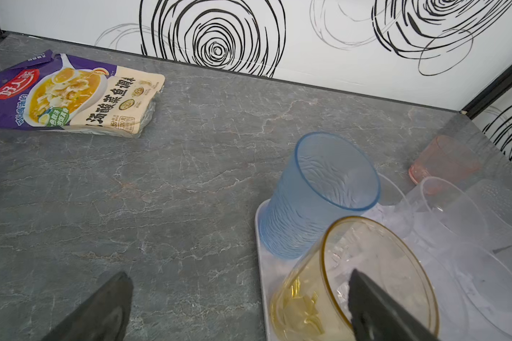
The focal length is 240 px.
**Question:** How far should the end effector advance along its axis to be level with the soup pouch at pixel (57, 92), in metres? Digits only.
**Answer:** 0.287

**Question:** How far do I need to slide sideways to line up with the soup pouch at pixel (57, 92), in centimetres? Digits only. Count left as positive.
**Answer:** +27.0

